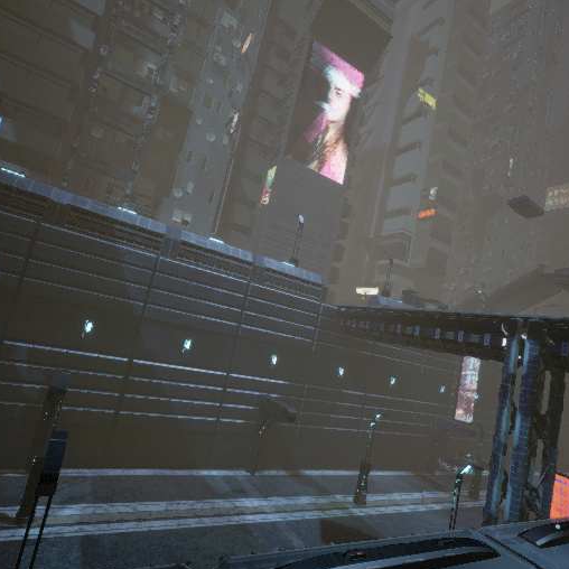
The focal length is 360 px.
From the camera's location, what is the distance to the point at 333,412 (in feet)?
88.2

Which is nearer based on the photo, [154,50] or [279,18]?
[154,50]

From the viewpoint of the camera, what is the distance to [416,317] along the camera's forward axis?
20877 millimetres

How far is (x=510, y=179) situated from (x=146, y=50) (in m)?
64.1

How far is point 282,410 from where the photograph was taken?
21302mm

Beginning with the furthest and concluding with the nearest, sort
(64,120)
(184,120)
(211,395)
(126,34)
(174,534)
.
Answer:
(184,120), (126,34), (64,120), (211,395), (174,534)

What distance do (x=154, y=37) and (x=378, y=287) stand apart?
45.0 m

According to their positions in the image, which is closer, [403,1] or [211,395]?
[211,395]

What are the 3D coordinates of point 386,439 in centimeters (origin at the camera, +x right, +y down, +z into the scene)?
(839, 1279, 2965)

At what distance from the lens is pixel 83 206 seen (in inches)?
755

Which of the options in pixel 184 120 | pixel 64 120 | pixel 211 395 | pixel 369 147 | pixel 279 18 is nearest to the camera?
pixel 211 395

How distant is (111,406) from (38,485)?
1257 cm

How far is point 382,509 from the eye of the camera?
22123 mm

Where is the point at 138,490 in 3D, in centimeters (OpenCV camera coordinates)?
(-734, 1031, 1775)

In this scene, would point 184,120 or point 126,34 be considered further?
point 184,120

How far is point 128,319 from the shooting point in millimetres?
19888

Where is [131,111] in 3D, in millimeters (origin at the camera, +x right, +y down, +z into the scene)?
(-13656, -15389, 31673)

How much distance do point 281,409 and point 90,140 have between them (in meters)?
26.9

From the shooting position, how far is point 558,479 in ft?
132

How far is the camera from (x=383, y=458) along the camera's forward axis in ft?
97.6

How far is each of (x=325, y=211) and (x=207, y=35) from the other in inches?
831

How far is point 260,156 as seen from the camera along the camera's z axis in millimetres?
40409

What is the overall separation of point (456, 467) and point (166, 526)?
25600 mm
